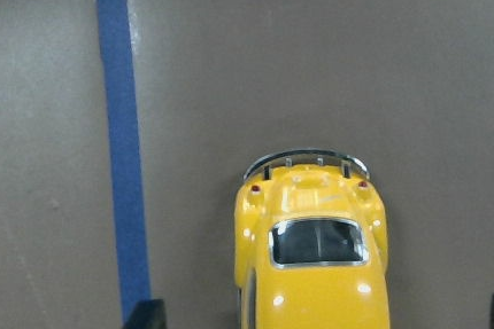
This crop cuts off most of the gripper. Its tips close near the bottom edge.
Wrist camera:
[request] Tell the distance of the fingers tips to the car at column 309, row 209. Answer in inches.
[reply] About 1.3 in.
